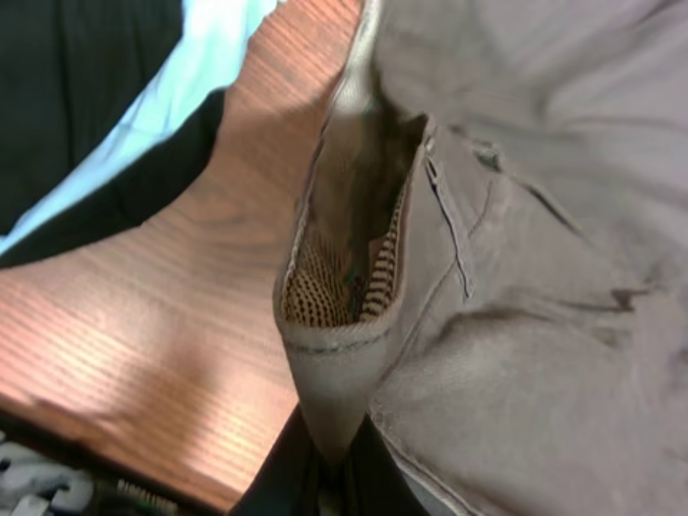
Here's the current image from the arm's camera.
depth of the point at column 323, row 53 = 28.4 centimetres
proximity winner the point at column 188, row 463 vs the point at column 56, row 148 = the point at column 56, row 148
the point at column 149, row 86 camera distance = 25.3 centimetres
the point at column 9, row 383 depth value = 30.4 centimetres
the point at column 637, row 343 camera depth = 34.4 centimetres
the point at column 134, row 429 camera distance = 32.7 centimetres
